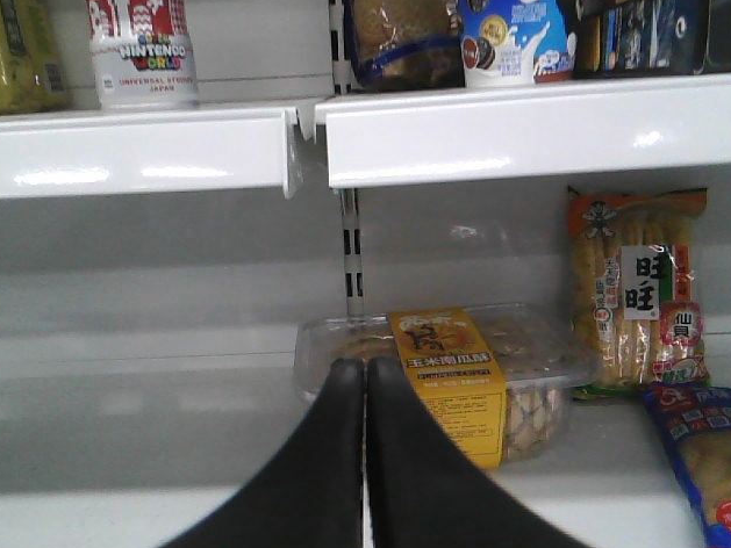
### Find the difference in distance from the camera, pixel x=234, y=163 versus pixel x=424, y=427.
approx. 15.1cm

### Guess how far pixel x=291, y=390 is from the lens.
approx. 61.9cm

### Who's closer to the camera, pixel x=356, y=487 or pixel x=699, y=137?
pixel x=356, y=487

